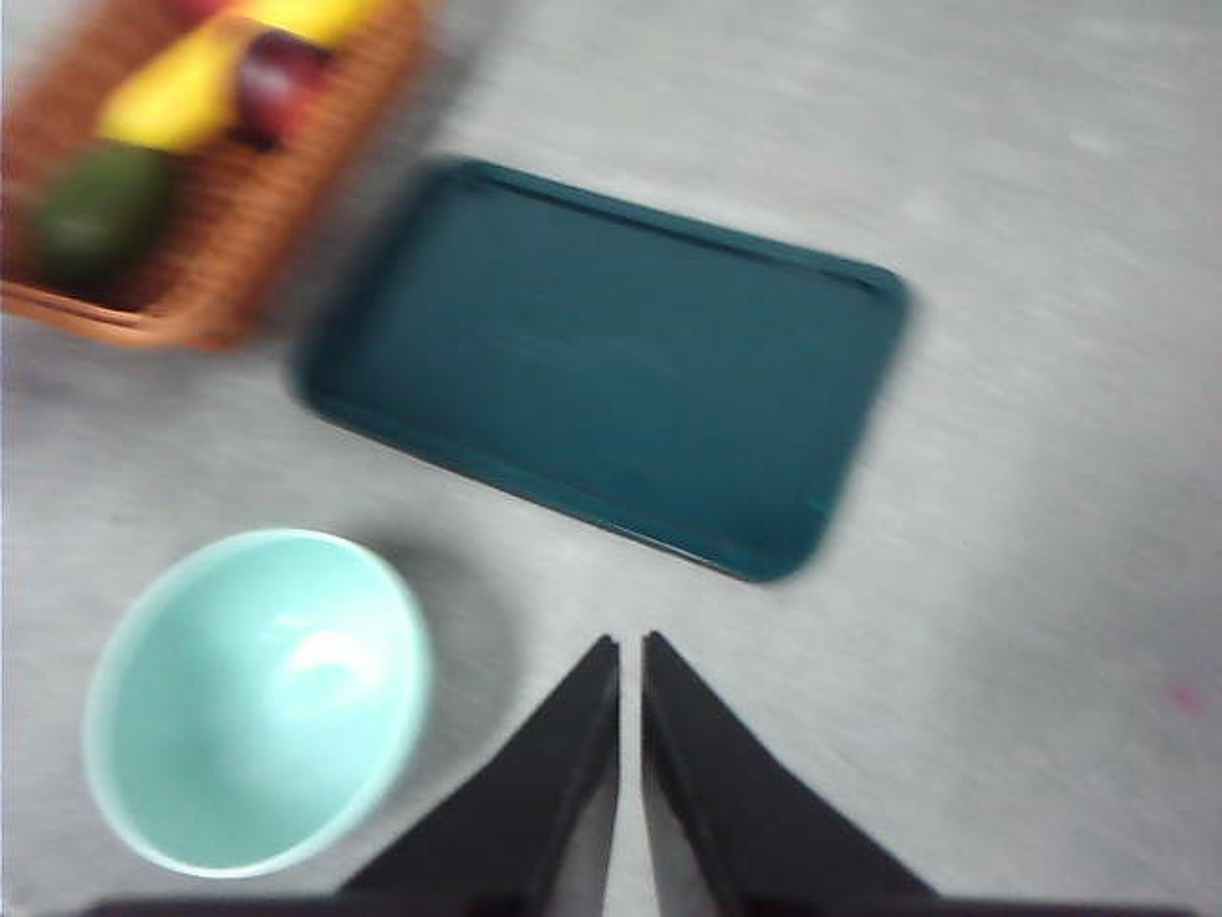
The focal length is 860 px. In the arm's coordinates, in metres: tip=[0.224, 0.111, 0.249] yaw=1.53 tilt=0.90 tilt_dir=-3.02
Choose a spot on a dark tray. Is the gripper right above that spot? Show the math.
Dark tray: at (602, 365)
Spot straight below the gripper: (742, 834)
Error right in the image ≈ -0.053 m
Error up in the image ≈ 0.202 m
Image right, in the arm's axes = (cos(yaw), sin(yaw)) = (cos(1.53), sin(1.53)) = (0.041, 0.999)
Image up, in the arm's axes = (-sin(yaw), cos(yaw)) = (-0.999, 0.041)
Move = error right · image right + error up · image up = -0.053 · (0.041, 0.999) + 0.202 · (-0.999, 0.041) = (-0.204, -0.045) m
New position = tip + move = (0.224, 0.111) + (-0.204, -0.045) = (0.020, 0.066) m
Distance to move = √((-0.204)² + (-0.045)²) = 0.209 m
Lined up (within 0.02 m)? 0.209 ≥ 0.02, so no
